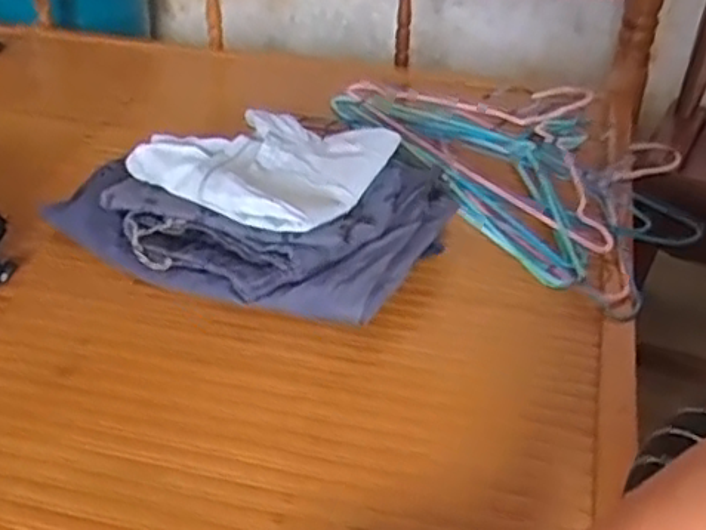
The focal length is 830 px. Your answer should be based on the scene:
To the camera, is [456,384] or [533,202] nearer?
[456,384]

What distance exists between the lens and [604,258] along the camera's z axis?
2.353ft

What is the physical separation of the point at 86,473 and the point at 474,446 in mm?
245

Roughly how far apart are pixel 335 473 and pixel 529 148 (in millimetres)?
474

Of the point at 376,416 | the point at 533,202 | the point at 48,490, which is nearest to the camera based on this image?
the point at 48,490

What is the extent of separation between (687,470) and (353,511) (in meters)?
0.23

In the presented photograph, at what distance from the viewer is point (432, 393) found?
579mm

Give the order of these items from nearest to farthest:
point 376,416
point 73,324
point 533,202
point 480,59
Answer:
point 376,416 → point 73,324 → point 533,202 → point 480,59

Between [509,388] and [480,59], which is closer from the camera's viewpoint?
[509,388]

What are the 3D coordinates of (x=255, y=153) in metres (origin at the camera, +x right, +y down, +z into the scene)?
(-0.087, -0.099, 0.740)

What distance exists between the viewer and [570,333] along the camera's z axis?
0.64 meters

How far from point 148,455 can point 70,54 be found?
2.856 feet

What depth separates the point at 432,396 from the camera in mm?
578

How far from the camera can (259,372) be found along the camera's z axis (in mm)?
595

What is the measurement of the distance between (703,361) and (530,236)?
1.466 ft

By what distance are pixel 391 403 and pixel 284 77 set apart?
733 millimetres

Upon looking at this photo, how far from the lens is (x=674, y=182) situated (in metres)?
0.89

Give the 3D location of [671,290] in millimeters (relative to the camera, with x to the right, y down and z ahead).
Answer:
(473, 39, 1229)

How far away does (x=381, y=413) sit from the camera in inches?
22.18

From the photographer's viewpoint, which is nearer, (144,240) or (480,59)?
(144,240)

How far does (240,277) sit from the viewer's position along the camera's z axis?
656mm

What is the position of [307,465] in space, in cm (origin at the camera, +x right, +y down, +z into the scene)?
(-2.9, 12.6, 52.4)

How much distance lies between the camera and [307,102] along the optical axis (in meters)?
1.21
